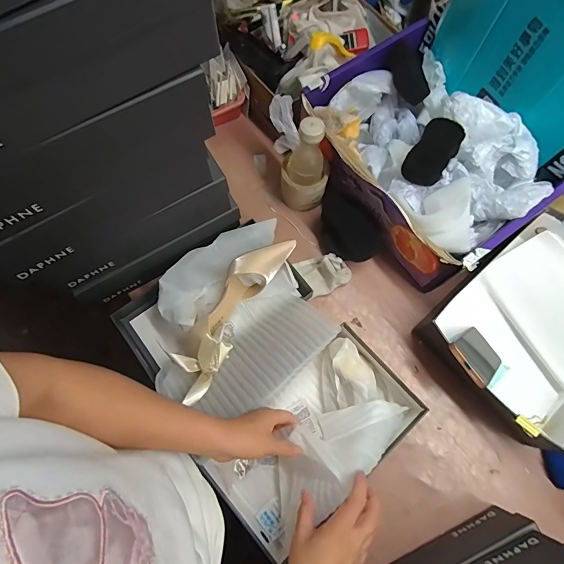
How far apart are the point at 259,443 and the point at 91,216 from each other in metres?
0.347

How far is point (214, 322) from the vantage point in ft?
2.036

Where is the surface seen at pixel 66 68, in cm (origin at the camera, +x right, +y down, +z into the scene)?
(-16.6, -16.4, 28.7)

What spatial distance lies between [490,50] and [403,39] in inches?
6.27

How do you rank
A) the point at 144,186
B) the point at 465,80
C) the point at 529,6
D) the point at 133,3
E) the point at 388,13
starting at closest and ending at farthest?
the point at 133,3 < the point at 144,186 < the point at 529,6 < the point at 465,80 < the point at 388,13

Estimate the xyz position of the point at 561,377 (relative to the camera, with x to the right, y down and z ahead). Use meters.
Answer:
(0.473, 0.162, 0.631)

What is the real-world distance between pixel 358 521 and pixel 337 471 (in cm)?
6.0

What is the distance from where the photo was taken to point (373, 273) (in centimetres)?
69.1

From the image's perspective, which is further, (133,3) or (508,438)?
(508,438)

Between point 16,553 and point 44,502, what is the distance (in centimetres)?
3.0

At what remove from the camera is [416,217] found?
1.926 ft

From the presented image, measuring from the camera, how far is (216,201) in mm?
586

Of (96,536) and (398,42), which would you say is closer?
(96,536)

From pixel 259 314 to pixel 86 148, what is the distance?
1.276 feet

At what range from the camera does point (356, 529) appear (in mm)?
427

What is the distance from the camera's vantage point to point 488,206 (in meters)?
0.597

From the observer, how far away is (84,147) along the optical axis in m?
0.357

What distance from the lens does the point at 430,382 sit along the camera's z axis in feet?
2.113

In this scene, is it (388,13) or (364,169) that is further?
(388,13)

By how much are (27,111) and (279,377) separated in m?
0.427

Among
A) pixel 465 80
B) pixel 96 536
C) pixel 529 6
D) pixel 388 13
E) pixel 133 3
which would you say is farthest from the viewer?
pixel 388 13

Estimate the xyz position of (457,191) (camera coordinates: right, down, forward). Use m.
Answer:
(0.264, -0.137, 0.561)

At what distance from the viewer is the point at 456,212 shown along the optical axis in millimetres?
564
